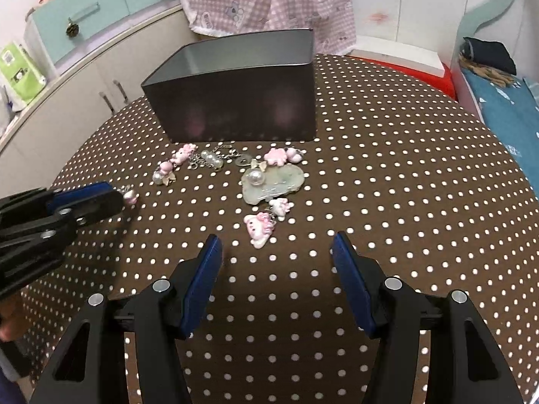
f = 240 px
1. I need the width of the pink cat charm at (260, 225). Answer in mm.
My estimate is 16 millimetres.
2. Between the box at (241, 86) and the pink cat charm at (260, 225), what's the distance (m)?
~0.097 metres
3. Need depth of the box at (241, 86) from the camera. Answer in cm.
I'd estimate 15.7 centimetres.
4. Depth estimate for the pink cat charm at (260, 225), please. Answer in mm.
It's roughly 142 millimetres from the lens.
